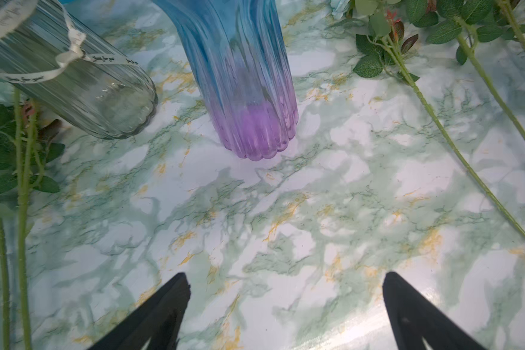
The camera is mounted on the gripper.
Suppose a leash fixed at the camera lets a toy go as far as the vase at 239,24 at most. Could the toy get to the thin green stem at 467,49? No.
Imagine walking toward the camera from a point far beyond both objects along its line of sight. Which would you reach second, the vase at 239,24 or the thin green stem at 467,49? The vase.
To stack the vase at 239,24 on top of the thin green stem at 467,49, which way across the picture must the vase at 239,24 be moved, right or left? Right.
